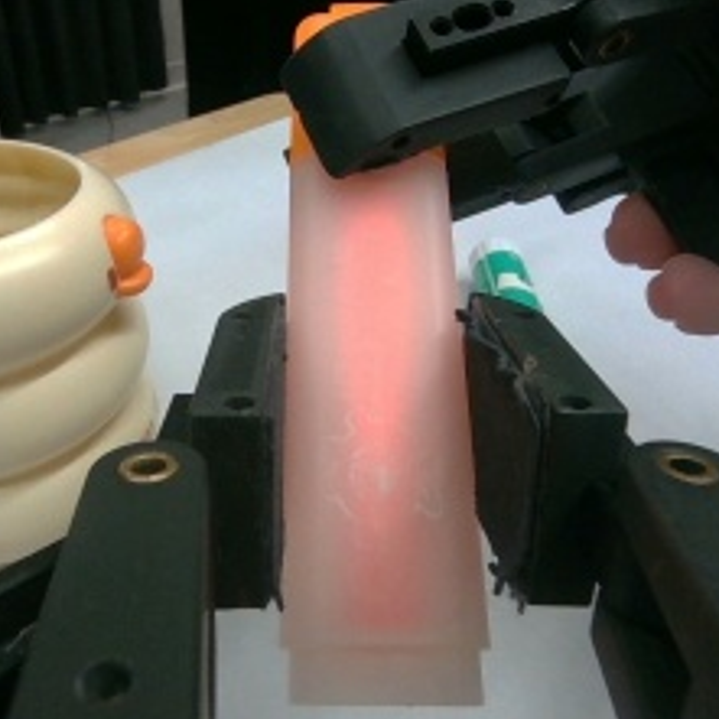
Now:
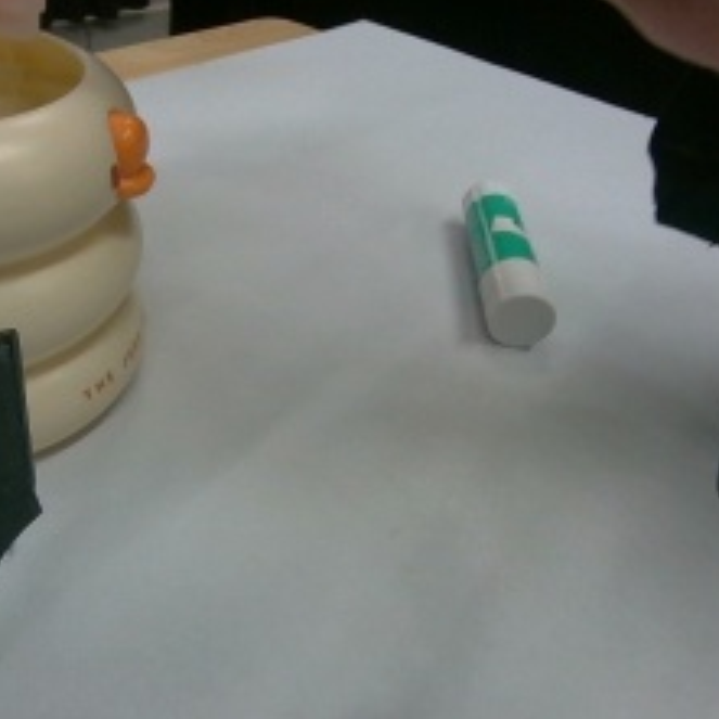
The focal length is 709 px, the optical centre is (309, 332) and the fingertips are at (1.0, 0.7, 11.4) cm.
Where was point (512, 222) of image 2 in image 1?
[517, 278]
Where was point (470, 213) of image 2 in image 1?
[476, 271]
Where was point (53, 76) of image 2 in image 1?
[56, 185]
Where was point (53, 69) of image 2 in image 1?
[56, 179]
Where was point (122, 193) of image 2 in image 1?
[120, 293]
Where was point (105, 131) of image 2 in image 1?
[101, 237]
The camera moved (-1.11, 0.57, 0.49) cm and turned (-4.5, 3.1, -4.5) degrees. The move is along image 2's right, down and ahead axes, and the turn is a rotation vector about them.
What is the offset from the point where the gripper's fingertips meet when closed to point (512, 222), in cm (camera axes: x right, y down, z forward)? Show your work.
In image 1: (517, 278)
Lens distortion: small
Without the rotation = (517, 278) rotated by (4.5, -3.1, 4.5) degrees = (483, 238)
Parallax in x = 483 − 512 = -29 px
Pixels from centre = 483 − 309 = 174 px
Depth = (focal length × move right − pixels from centre × move ahead) / parallax = (709 × (-1.11) − 174 × 0.49) / (-29) = (-786.99 − 85.26) / (-29) = -872.25 / (-29) = 30.1 cm
Right of the camera = (x − centre x) × depth / focal length = (512 − 309) × 30.1 / 709 = 8.6 cm
Down from the camera = (y − centre y) × depth / focal length = (222 − 332) × 30.1 / 709 = -4.7 cm
Offset = (right, down, depth) − fingertips = (8.6, -4.7, 30.1) − (1.0, 0.7, 11.4) = (7.6, -5.4, 18.7) cm
Would closing now pinch that exact spot? no
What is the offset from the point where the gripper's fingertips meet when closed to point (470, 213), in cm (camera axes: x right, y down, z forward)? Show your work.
In image 1: (476, 271)
Lens distortion: small
Without the rotation = (476, 271) rotated by (4.5, -3.1, 4.5) degrees = (444, 227)
Parallax in x = 444 − 470 = -26 px
Pixels from centre = 444 − 309 = 135 px
Depth = (focal length × move right − pixels from centre × move ahead) / parallax = (709 × (-1.11) − 135 × 0.49) / (-26) = (-786.99 − 66.15) / (-26) = -853.14 / (-26) = 32.8 cm
Right of the camera = (x − centre x) × depth / focal length = (470 − 309) × 32.8 / 709 = 7.4 cm
Down from the camera = (y − centre y) × depth / focal length = (213 − 332) × 32.8 / 709 = -5.5 cm
Offset = (right, down, depth) − fingertips = (7.4, -5.5, 32.8) − (1.0, 0.7, 11.4) = (6.4, -6.2, 21.4) cm
Would closing now pinch that exact spot? no
